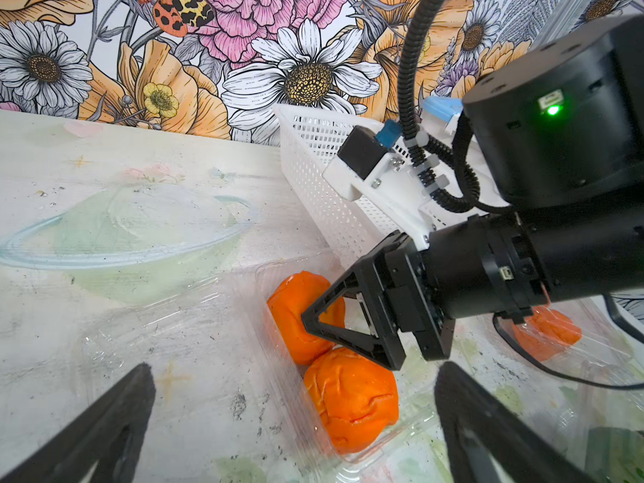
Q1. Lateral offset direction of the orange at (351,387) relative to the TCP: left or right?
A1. The orange at (351,387) is positioned to the gripper's right.

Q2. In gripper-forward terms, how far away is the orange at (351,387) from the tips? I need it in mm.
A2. Along the gripper's pointing direction, the orange at (351,387) lies ahead of the fingertips by 69 millimetres.

